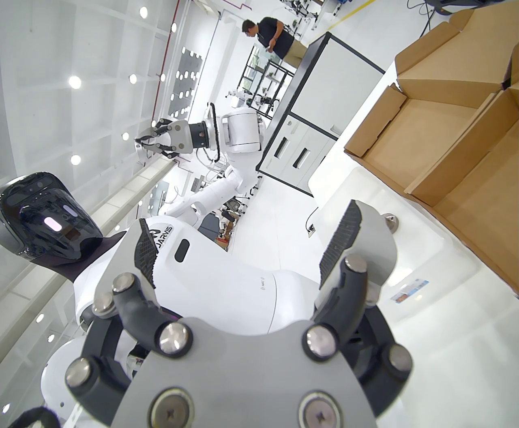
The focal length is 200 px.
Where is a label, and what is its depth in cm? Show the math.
Pixel: (408, 290)
Edge pixels: (393, 300), (423, 279)
Span in pixels = sqrt((423 - 393)^2 + (300 - 279)^2) = 37 px
True span: about 6.8 cm
Distance from the camera = focal length * true span / span in pixels = 200 * 6.8 / 37 = 36.8 cm
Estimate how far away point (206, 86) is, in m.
6.245
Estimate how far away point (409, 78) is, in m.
0.448
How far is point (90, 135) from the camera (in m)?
4.619
